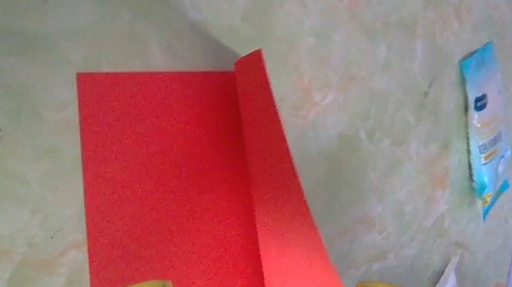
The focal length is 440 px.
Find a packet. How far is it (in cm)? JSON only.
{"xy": [488, 144], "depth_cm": 44.5}
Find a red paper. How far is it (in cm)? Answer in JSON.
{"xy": [197, 205], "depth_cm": 20.9}
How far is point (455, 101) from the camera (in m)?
0.415
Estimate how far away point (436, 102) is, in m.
0.386
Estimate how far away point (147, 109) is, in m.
0.186
